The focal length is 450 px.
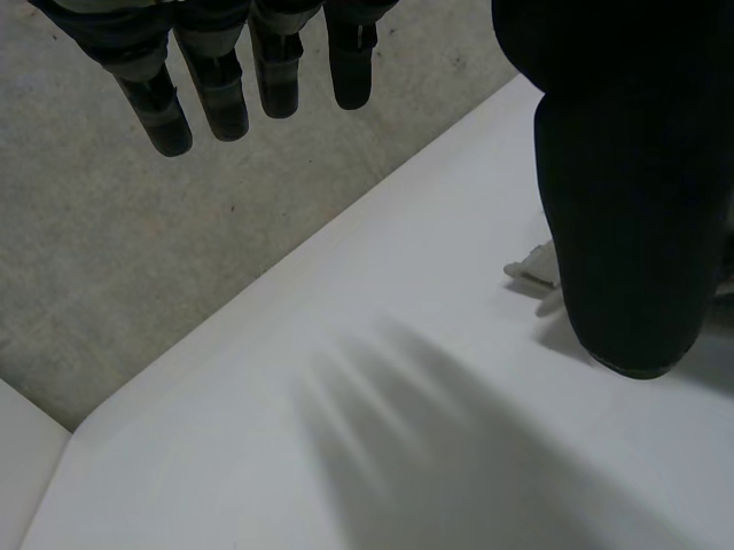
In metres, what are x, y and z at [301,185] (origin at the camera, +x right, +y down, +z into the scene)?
(-0.098, -0.138, 0.661)

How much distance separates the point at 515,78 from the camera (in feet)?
2.469

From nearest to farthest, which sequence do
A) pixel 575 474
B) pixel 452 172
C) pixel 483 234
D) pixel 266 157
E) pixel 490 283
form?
pixel 575 474, pixel 490 283, pixel 483 234, pixel 452 172, pixel 266 157

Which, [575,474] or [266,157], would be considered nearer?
[575,474]

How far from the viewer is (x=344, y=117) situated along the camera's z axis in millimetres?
664

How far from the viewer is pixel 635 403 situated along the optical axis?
0.168 m

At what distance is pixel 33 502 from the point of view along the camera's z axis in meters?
0.444

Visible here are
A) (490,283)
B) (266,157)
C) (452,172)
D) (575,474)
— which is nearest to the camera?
(575,474)

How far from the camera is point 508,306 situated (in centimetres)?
26.0

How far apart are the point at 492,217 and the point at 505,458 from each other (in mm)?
226

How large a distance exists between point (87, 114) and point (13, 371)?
0.342m

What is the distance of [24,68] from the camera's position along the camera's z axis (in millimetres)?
516

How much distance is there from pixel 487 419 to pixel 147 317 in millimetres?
549

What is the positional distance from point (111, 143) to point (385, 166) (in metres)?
0.378

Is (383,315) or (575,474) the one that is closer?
(575,474)

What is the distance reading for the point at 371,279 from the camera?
408 millimetres

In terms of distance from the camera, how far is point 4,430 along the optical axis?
1.612 ft

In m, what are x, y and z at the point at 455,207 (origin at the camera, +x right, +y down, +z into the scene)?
(0.083, -0.067, 0.428)

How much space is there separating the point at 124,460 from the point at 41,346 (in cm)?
27.9

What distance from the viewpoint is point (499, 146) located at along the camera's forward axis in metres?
0.502

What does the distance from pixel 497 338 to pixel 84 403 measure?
602 mm

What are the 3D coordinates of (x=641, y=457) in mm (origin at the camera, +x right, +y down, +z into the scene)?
(93, 61, 152)

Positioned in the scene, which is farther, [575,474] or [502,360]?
[502,360]
